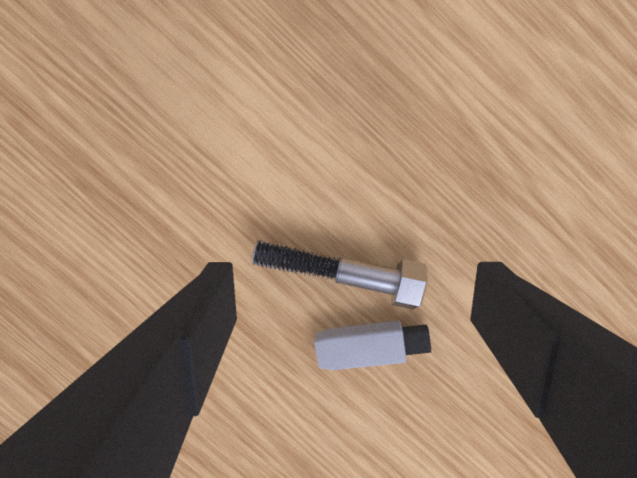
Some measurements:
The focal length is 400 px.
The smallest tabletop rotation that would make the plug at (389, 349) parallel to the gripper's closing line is 9 deg.
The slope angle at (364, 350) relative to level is 0 deg.
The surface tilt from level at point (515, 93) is 0 deg.
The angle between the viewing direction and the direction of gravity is 13 deg.
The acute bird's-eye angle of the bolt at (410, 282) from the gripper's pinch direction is 11 deg.
